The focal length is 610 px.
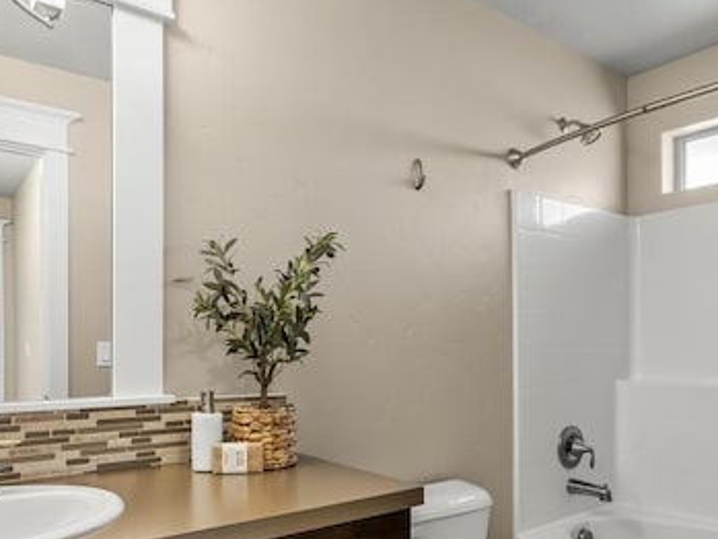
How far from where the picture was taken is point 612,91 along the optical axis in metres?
2.89

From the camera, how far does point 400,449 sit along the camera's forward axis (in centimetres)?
190

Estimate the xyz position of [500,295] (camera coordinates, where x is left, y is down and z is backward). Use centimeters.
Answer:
(-53, 10, -227)

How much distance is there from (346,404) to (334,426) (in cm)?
8

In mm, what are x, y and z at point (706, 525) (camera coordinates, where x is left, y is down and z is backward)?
(-1376, 1018, -2323)

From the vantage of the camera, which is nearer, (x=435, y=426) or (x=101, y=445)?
(x=101, y=445)

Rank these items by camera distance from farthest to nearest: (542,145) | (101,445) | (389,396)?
1. (542,145)
2. (389,396)
3. (101,445)

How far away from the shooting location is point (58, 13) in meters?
1.44

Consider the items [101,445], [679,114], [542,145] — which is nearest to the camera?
[101,445]

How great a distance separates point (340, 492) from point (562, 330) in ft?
5.27

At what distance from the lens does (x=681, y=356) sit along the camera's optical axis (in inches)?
103

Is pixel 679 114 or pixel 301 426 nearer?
pixel 301 426

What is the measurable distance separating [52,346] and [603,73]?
8.41ft

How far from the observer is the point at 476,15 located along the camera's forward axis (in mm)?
2324

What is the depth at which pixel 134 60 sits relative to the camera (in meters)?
1.51

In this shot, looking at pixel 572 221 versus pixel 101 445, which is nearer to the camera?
pixel 101 445

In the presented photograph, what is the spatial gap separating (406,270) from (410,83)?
625 millimetres

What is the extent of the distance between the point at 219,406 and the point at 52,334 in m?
0.43

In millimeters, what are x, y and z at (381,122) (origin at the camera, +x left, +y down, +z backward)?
(-70, -461, -2003)

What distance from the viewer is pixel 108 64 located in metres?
1.48

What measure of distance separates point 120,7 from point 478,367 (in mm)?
1541

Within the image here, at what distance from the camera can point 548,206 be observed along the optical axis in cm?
248

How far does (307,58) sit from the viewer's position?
1.85m
